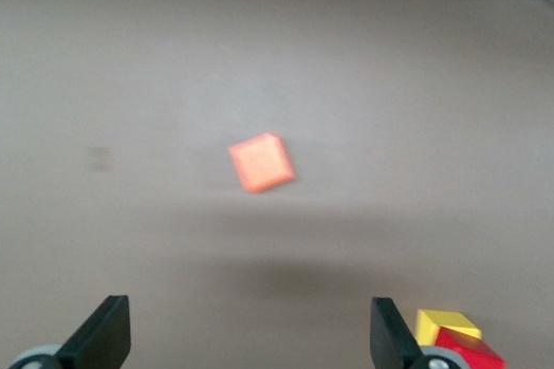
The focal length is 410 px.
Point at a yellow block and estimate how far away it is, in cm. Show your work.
Pixel: (429, 318)
Endpoints: (416, 327), (476, 327)
Size in pixels = 476 − 416 = 60 px
True size ≈ 6.4 cm
Depth = focal length × true size / size in pixels = 410 × 6.4 / 60 = 43.7 cm
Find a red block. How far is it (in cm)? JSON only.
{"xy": [486, 364], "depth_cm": 38.3}
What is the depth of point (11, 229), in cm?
47.6
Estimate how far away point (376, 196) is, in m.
0.474
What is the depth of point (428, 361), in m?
0.108
